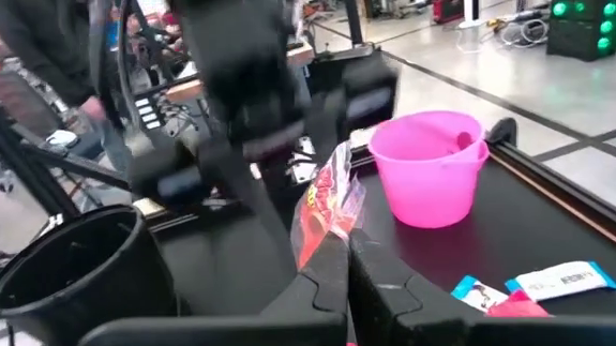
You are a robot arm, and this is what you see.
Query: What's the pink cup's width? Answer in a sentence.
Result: Measured across, the pink cup comes to 13.2 cm.
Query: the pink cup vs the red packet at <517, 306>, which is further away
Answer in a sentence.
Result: Of the pink cup and the red packet at <517, 306>, the more remote from the camera is the pink cup.
